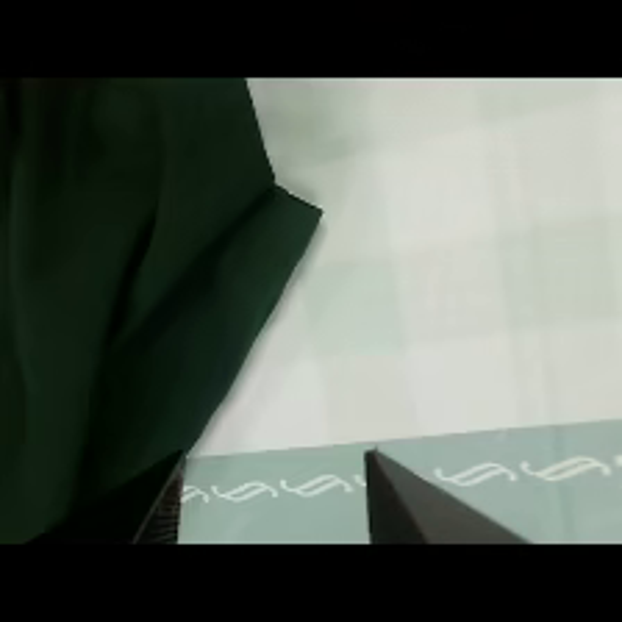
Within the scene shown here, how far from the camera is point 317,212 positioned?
0.885 ft

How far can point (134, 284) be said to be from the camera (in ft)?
0.963

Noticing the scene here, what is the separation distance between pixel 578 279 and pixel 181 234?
0.542ft

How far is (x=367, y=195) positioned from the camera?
0.873ft

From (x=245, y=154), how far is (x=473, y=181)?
0.309 feet

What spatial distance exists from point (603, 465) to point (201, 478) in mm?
184

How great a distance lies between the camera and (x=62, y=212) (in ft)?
0.973

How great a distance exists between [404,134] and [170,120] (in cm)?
9.9

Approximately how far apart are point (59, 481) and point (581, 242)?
267 mm

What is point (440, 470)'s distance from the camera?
0.940 feet

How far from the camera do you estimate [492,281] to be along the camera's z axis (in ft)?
0.855

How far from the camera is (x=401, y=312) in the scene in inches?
10.78

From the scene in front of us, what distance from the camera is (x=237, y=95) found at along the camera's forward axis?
267 millimetres

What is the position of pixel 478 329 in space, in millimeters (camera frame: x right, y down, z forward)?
(87, -7, 266)

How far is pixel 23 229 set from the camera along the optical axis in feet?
0.991

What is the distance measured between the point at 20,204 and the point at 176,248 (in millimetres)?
81

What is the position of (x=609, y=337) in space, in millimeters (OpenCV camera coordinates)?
(134, -3, 253)

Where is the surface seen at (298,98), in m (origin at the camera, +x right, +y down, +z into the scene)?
(0.012, -0.103, 0.264)
